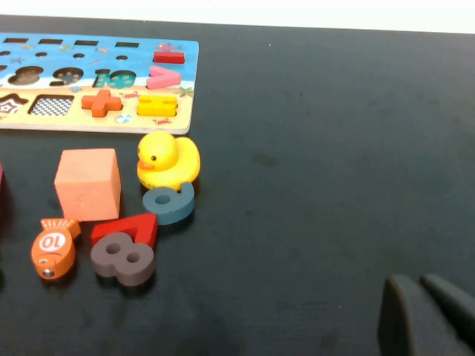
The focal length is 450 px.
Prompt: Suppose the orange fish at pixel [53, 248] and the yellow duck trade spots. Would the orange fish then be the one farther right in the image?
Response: Yes.

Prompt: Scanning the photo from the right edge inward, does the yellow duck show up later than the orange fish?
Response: No.

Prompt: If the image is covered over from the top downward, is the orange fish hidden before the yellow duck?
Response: No.

